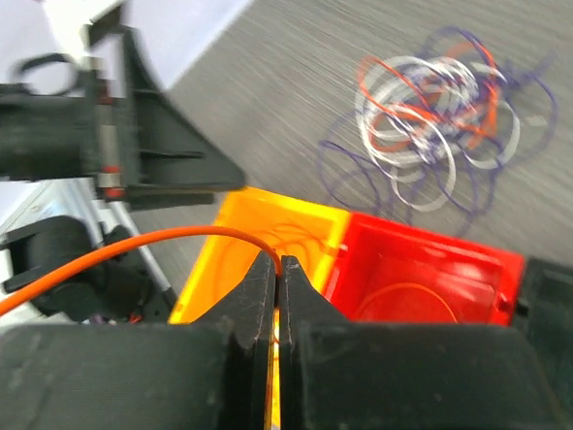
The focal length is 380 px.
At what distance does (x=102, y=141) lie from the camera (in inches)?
9.01

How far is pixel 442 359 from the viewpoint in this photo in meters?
0.032

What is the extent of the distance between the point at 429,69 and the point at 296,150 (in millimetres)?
166

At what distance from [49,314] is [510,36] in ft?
1.723

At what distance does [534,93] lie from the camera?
34.8 cm

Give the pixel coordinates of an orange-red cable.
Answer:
(147,242)

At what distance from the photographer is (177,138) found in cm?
24.9

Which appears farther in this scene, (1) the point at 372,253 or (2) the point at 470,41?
(2) the point at 470,41

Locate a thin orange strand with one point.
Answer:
(408, 285)

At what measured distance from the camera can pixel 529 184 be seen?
0.323 meters

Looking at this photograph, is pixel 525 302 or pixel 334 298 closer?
pixel 525 302

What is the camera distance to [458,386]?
0.101 ft

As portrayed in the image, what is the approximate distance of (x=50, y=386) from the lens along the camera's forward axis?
0.100 ft

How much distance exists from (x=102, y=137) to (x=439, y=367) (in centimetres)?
24.1

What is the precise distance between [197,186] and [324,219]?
4.20 inches

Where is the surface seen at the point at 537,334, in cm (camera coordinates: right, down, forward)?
(18.7, 8.9, 27.9)

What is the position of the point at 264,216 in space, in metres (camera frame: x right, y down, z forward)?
(-0.022, 0.002, 0.374)

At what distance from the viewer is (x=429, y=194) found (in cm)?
35.5
